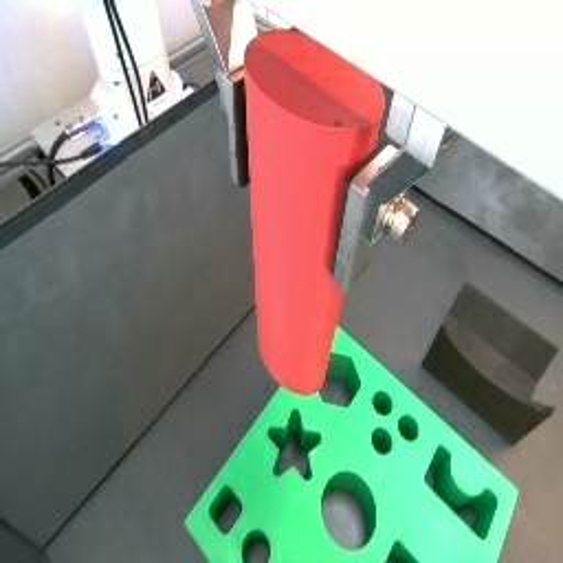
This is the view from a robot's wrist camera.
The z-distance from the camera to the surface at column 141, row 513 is 37.1 centimeters.
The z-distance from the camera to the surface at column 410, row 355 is 45.5 centimeters.
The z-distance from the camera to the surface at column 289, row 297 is 16.0 centimeters.
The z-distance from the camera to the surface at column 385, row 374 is 38.8 centimeters.
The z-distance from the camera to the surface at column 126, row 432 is 39.7 centimeters.
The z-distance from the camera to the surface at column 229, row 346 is 46.4 centimeters.
